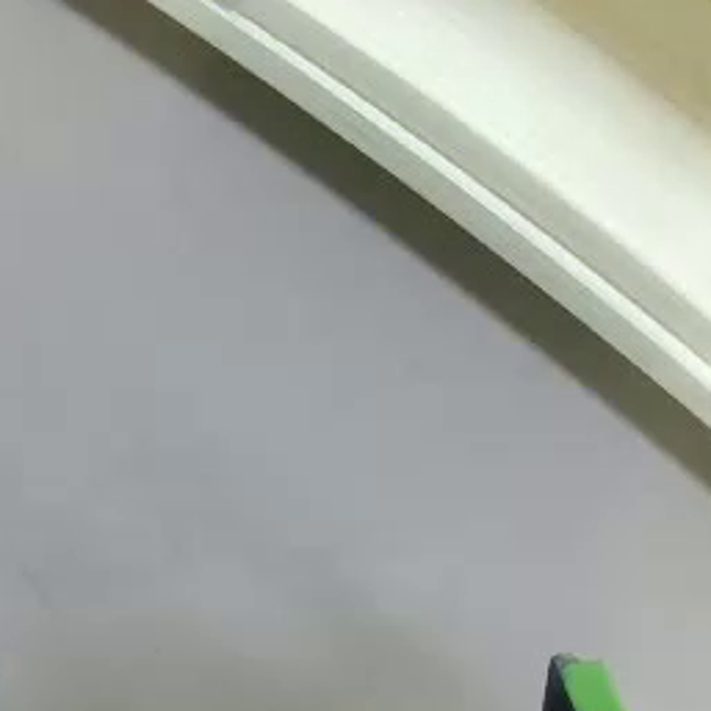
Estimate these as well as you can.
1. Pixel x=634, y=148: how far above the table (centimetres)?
6.8cm
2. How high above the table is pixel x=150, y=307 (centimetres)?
0.0cm
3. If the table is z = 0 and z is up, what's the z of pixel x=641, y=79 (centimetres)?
6.9cm
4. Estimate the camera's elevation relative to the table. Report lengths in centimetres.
25.3cm
